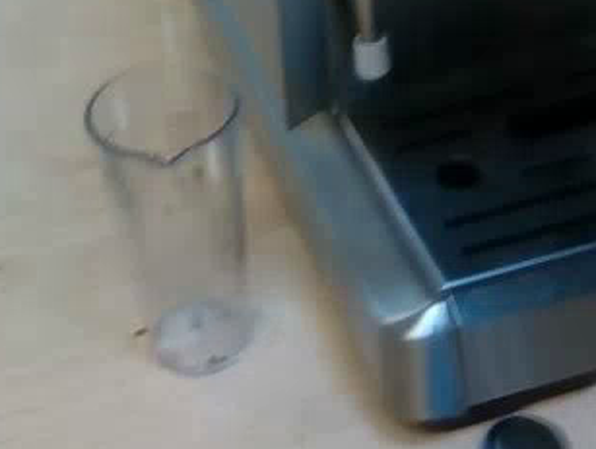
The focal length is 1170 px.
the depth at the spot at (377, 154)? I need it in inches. 18.3 inches
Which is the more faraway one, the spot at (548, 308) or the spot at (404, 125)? the spot at (404, 125)
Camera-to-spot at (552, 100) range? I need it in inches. 19.0 inches
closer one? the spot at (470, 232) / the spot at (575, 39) the spot at (470, 232)
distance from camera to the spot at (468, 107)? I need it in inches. 19.0 inches
